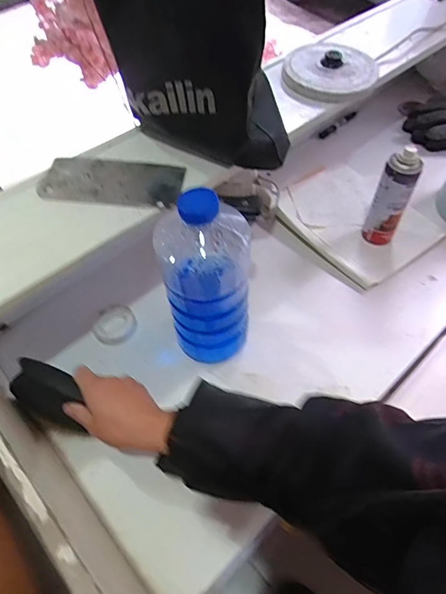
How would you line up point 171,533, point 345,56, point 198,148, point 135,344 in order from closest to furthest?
point 171,533 < point 198,148 < point 135,344 < point 345,56

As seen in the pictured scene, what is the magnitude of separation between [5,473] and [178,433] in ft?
0.479

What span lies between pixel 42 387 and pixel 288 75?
0.576 meters

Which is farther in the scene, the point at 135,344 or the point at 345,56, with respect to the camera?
the point at 345,56

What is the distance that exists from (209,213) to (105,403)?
228 millimetres

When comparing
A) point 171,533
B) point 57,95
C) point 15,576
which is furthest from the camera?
point 57,95

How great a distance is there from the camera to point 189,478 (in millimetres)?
410

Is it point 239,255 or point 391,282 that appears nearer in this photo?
point 239,255

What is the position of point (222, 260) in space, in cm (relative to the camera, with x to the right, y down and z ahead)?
(0.0, -3.6, 40.8)

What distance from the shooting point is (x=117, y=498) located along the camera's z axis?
0.479 meters

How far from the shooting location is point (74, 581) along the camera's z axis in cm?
28.9

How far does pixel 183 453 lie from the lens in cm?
39.6

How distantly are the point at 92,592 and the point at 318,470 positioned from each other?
18.2cm

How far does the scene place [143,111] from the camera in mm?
518

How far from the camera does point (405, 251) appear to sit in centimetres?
68.4

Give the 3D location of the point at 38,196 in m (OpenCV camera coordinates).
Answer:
(-0.222, -0.121, 0.492)

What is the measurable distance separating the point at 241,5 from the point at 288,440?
0.411 metres

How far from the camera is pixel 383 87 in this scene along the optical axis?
0.850 m

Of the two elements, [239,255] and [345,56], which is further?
[345,56]

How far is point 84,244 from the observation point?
46.4 centimetres

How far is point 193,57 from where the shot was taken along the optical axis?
0.448 metres

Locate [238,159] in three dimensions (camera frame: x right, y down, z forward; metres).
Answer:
(0.020, -0.172, 0.509)

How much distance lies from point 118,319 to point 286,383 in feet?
0.854
